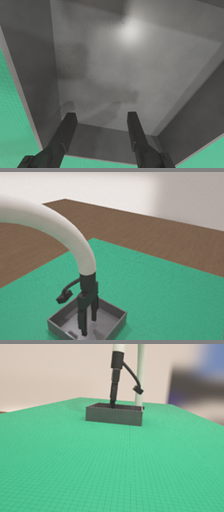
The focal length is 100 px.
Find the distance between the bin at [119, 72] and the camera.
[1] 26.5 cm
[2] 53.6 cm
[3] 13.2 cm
[3] 13.2 cm
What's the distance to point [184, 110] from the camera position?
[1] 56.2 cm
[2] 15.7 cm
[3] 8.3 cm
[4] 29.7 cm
[2] 15.7 cm
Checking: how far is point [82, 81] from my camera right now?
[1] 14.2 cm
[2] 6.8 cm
[1] 14.2 cm
